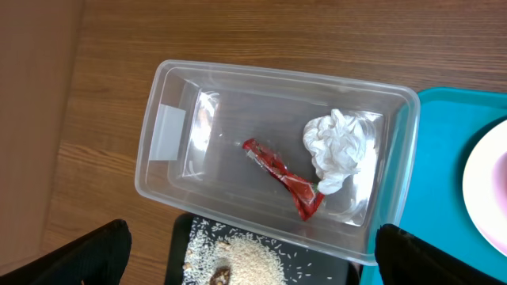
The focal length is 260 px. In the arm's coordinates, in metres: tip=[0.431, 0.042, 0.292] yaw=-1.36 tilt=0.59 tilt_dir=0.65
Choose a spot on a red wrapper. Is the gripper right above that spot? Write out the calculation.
Red wrapper: at (306, 197)
Spot straight below the gripper: (307, 181)
Offset right in the image ≈ 0.000 m
Offset up in the image ≈ -0.021 m
Image right, in the arm's axes = (cos(yaw), sin(yaw)) = (cos(-1.36), sin(-1.36)) = (0.209, -0.978)
Image up, in the arm's axes = (-sin(yaw), cos(yaw)) = (0.978, 0.209)
Move = offset right × image right + offset up × image up = 0.000 × (0.209, -0.978) + (-0.021) × (0.978, 0.209) = (-0.021, -0.004) m
Goal = tip + move = (0.431, 0.042) + (-0.021, -0.004) = (0.410, 0.038) m
Length of the move = √((-0.021)² + (-0.004)²) = 0.021 m
Lined up (within 0.02 m)? 0.021 ≥ 0.02, so no
